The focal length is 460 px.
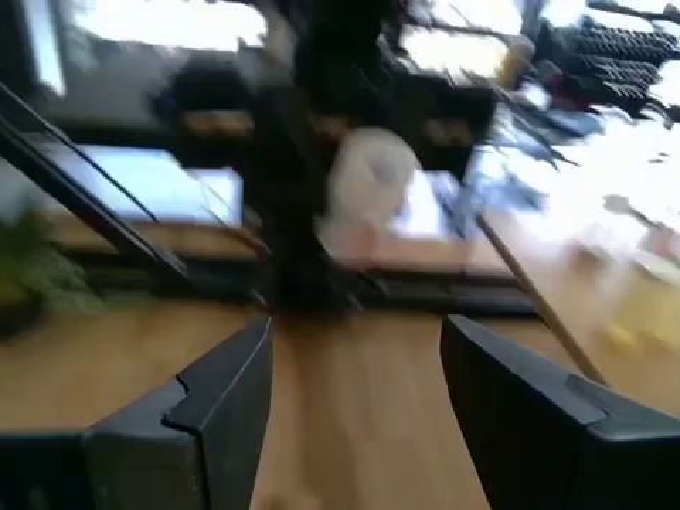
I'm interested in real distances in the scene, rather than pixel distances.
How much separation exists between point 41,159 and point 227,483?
1.439 ft

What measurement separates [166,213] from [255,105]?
0.451m

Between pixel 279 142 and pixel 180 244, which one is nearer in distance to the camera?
pixel 279 142

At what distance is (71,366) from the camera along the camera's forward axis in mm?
406

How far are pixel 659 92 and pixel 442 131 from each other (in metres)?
2.283

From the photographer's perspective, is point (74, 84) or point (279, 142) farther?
point (74, 84)

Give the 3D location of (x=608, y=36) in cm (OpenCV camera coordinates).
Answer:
(108.1, -88.4, 188.1)

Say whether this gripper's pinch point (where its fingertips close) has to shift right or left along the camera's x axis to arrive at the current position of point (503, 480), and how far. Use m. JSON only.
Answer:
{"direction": "right", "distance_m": 0.023}

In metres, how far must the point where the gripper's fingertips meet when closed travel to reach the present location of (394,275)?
0.475

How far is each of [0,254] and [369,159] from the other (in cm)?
36.5

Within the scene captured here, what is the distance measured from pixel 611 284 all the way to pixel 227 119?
32.9 cm

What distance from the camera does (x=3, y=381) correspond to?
0.380 meters

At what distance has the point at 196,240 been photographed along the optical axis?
60.0cm

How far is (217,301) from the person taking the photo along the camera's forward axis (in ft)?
1.676

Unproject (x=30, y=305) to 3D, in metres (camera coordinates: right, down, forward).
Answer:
(-0.285, 0.046, 0.407)

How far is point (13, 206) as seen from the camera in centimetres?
41.2

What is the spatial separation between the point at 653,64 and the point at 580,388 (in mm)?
2414

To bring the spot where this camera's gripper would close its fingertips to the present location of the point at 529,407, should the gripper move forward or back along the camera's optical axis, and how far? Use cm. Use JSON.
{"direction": "back", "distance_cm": 3.8}

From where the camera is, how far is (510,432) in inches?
3.04

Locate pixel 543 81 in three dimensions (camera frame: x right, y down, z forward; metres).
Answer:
(0.861, -0.738, 1.975)

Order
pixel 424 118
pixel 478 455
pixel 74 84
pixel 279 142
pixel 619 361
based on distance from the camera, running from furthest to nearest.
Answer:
pixel 74 84, pixel 619 361, pixel 424 118, pixel 279 142, pixel 478 455

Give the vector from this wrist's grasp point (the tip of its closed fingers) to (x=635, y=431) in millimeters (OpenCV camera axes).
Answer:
(31, 4, -51)

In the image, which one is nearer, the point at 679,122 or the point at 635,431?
the point at 635,431

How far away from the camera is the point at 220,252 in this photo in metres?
0.583

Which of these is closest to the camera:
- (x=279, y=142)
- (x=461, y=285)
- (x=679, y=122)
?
(x=279, y=142)

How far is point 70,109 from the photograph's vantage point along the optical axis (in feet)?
2.488

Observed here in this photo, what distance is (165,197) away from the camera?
68.1 cm
